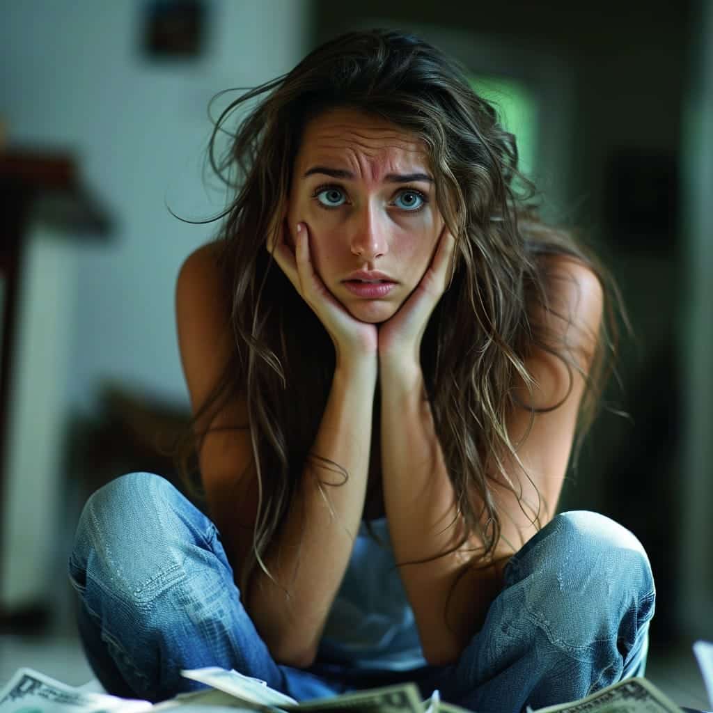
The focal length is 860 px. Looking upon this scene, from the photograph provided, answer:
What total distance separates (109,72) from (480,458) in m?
2.48

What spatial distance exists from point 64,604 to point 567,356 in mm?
1854

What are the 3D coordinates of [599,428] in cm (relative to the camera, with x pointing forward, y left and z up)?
(344, -97, -29)

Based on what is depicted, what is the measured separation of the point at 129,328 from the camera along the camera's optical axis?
9.80 feet

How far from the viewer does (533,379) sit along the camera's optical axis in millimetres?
990

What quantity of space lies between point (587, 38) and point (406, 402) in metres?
3.09

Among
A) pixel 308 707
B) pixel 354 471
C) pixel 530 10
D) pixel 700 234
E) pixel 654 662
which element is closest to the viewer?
pixel 308 707

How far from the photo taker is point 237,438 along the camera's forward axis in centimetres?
102

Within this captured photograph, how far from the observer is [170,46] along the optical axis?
2.99 meters

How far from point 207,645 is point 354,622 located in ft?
0.86

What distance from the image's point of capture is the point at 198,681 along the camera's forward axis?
0.84 meters

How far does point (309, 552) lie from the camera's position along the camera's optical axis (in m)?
0.92

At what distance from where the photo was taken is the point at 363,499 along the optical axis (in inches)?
37.5

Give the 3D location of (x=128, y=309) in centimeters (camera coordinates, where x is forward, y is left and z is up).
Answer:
(299, 79, 16)

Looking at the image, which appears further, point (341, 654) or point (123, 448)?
point (123, 448)

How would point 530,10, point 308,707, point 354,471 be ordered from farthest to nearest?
1. point 530,10
2. point 354,471
3. point 308,707

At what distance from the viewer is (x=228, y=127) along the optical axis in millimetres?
2645

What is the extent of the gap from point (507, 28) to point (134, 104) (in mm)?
1582

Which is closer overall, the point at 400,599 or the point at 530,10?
the point at 400,599

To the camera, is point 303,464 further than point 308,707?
Yes

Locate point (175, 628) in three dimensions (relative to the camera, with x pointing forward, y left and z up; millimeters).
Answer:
(823, 174, -260)

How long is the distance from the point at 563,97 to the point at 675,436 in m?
1.54

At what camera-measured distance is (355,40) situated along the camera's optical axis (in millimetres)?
946
